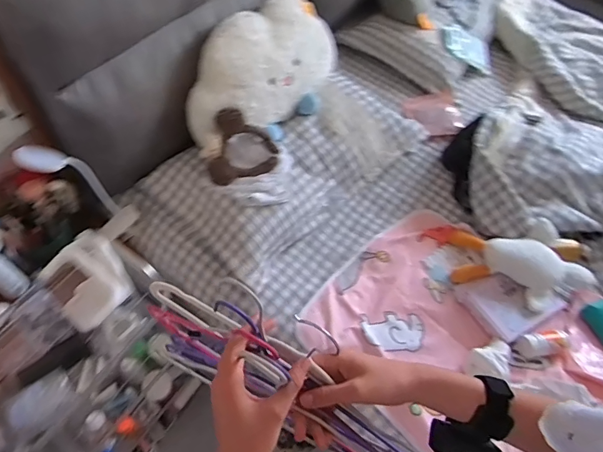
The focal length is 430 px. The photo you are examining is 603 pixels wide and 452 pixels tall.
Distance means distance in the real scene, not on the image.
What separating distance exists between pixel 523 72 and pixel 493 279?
3.014ft

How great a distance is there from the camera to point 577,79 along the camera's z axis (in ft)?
5.43

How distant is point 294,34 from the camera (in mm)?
1161

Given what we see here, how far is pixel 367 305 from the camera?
3.637 ft

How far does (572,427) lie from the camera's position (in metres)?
0.39

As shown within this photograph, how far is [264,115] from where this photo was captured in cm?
116.3

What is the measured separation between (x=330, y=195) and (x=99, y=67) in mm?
677

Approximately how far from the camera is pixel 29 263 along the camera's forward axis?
1.04 meters

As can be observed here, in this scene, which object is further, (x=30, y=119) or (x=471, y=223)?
(x=471, y=223)

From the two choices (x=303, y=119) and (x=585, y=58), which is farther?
(x=585, y=58)

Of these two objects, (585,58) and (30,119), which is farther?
(585,58)

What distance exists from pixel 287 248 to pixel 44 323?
0.63 meters

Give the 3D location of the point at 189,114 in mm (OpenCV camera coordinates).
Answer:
(-297, -293, 1102)

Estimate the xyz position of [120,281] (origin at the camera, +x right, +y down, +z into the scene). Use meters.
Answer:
(-0.303, 0.094, 0.690)

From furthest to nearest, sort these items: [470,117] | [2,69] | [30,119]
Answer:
[470,117]
[30,119]
[2,69]

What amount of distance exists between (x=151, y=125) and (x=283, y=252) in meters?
0.48

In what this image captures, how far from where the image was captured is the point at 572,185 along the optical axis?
1.24 meters

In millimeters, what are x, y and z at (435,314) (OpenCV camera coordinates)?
(338, 225, 1123)

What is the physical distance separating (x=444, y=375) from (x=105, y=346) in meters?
0.54

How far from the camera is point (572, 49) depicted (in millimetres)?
1753

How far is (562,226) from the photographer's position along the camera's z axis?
1228 millimetres

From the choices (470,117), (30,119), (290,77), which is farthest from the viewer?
(470,117)

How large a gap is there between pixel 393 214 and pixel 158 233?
0.67 m
